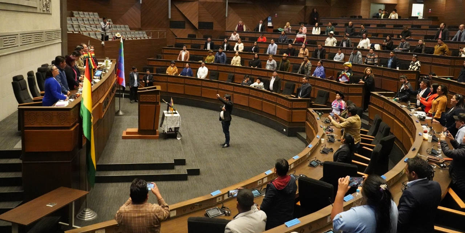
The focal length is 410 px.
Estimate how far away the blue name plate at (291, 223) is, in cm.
330.9
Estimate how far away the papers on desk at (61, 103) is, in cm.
563.7
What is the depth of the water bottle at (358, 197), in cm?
384.4
